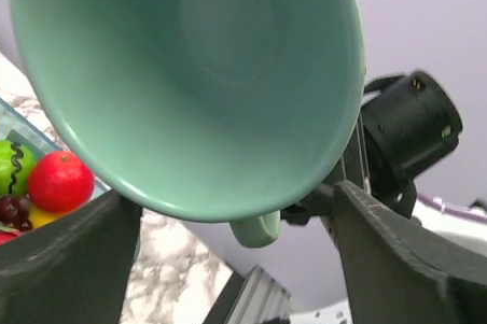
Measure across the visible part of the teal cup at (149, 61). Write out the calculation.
Real size ~ 8.5 cm
Opposite edges: (23, 61), (363, 61)
Size in pixels = 363 - 23 = 340 px
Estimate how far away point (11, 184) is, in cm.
51.4
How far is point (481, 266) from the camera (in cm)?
7.5
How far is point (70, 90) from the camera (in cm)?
11.4
